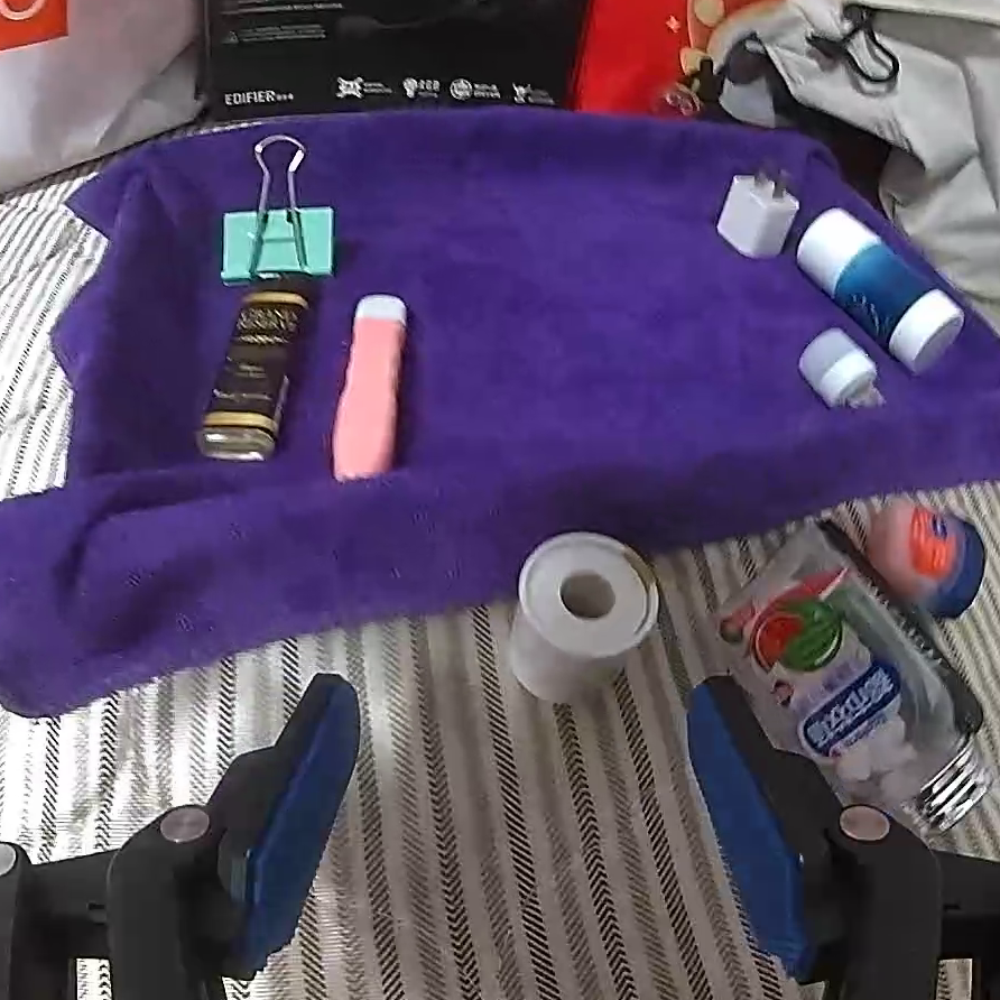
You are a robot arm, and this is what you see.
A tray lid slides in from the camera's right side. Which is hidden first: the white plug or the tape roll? the white plug
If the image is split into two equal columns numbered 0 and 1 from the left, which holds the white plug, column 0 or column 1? column 1
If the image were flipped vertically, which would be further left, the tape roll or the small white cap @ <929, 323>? the tape roll
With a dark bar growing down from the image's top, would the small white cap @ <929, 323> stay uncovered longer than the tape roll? no
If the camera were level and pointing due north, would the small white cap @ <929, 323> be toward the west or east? east
